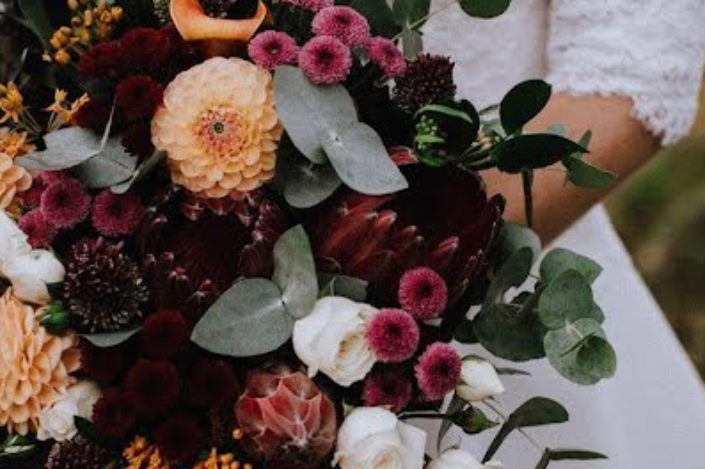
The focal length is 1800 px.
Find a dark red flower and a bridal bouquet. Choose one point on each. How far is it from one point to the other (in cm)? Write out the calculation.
Dark red flower: pixel (411, 231), depth ≈ 96.8 cm
Bridal bouquet: pixel (242, 281), depth ≈ 95.4 cm
Gap across the image ≈ 9.3 cm
Depth gap = 96.8 - 95.4 = 1.4 cm
Total distance = sqrt(gap across the image^2 + depth gap^2) = sqrt(9.3^2 + 1.4^2) = 9.4 cm
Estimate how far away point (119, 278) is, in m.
0.95
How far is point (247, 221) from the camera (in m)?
0.97
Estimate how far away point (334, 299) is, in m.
0.95
